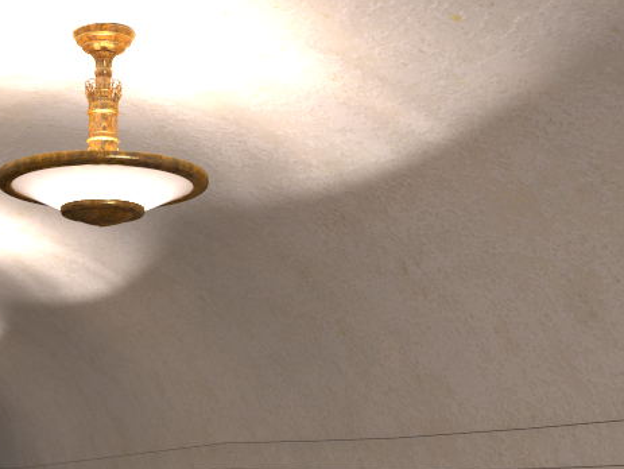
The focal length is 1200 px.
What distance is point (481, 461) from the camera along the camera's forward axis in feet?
24.4

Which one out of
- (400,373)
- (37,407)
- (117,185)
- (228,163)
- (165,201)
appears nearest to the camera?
(117,185)

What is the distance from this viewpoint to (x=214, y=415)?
10631 millimetres

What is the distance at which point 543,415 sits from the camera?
22.5 ft

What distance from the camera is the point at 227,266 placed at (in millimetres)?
8741

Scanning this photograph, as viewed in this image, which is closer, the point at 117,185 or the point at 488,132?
the point at 117,185

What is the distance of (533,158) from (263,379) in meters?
4.28

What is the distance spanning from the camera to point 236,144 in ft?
23.1

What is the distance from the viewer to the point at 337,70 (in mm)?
5898

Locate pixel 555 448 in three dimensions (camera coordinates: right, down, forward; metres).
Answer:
(1.36, 1.20, 6.83)

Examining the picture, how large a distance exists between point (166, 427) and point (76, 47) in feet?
21.2

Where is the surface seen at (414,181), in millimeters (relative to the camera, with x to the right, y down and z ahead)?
(544, -285, 6518)

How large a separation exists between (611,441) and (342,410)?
8.64 feet

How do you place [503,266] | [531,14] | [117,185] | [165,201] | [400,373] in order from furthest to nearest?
[400,373] → [503,266] → [165,201] → [117,185] → [531,14]

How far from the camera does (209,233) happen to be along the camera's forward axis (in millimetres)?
8453

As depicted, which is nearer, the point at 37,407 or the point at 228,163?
the point at 228,163

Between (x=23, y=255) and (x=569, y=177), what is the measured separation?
6.23 metres

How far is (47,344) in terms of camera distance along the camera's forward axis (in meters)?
13.1

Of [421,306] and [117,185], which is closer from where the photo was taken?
[117,185]

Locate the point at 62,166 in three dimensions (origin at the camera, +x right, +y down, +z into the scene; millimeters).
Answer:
(-1098, -301, 5201)

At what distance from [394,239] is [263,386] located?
9.58ft

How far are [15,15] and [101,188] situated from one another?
0.88 metres

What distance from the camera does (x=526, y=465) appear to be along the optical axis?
7.08 metres
